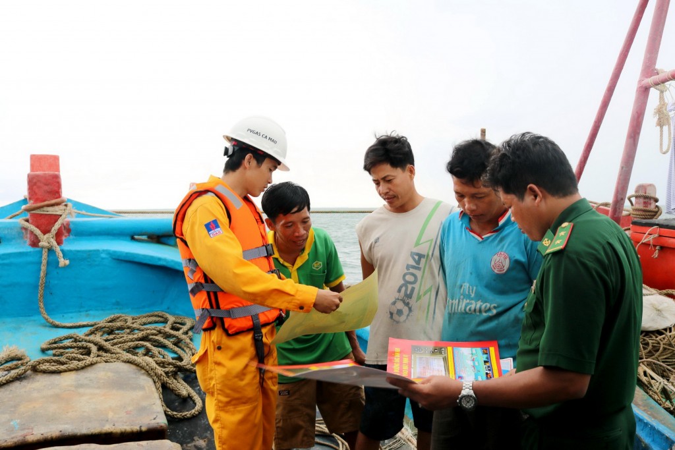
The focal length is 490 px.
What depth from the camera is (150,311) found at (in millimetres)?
4496

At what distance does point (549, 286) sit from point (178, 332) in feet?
10.8

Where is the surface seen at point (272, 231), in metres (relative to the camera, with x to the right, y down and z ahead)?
(-0.34, 0.03, 2.52)

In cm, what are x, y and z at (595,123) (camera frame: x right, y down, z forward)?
(348, -137, 655)

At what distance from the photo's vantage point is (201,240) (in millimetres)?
1828

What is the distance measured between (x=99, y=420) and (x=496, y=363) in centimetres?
196

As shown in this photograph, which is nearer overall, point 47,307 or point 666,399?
point 666,399

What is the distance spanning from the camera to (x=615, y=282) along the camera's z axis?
1104 mm

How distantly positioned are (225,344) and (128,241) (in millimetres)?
3505

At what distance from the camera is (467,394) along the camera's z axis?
1293mm

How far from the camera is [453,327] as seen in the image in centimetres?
197

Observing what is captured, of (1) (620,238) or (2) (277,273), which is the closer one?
(1) (620,238)

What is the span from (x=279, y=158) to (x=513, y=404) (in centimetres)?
137

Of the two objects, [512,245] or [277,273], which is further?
[277,273]

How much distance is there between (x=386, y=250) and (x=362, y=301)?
16.6 inches

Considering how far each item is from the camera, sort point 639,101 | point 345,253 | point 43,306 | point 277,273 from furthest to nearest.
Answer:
1. point 345,253
2. point 639,101
3. point 43,306
4. point 277,273

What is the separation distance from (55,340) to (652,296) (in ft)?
15.2

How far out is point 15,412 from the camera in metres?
2.46

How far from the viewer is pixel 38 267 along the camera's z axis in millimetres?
4211

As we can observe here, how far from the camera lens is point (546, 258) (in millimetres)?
1162

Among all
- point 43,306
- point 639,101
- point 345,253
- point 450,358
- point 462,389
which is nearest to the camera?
point 462,389

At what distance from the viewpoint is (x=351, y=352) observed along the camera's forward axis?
101 inches

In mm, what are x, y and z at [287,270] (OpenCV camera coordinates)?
(-252, 227, 2422)
